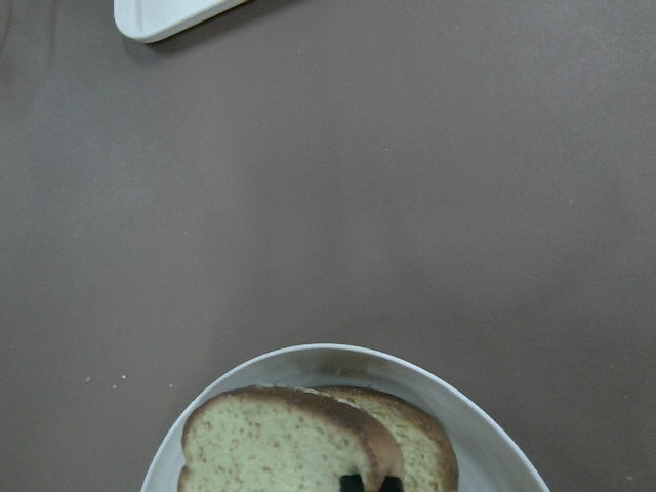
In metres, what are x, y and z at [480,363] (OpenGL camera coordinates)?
(0.068, -0.054, -0.215)

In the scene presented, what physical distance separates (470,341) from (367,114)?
0.13 metres

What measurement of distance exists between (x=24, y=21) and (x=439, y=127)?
1.249 feet

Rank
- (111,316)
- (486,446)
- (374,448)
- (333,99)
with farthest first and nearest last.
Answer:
(111,316), (333,99), (486,446), (374,448)

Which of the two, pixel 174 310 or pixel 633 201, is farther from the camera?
pixel 174 310

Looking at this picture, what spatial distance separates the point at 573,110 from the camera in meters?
0.22

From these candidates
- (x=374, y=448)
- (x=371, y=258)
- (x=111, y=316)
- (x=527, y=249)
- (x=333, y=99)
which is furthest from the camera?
(x=111, y=316)

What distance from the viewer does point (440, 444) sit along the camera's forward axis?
19.4cm

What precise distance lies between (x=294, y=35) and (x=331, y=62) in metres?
0.03

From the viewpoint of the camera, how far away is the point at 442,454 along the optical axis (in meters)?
0.19

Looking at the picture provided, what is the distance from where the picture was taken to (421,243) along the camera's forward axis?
23.6 cm

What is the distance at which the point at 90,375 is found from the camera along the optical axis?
298 mm

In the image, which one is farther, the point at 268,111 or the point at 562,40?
the point at 268,111

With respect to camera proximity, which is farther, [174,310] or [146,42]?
[146,42]

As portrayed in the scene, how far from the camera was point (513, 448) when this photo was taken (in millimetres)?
175

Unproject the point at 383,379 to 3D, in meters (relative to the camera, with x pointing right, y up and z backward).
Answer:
(0.024, -0.060, -0.210)

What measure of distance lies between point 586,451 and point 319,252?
15.1 cm

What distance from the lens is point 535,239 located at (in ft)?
0.71

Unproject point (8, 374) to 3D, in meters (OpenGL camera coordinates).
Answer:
(-0.221, -0.090, -0.326)

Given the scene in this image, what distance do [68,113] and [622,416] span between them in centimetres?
39.6

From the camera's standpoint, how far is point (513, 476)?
0.595 ft

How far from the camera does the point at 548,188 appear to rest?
0.22m

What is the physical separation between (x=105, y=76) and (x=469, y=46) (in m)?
0.26
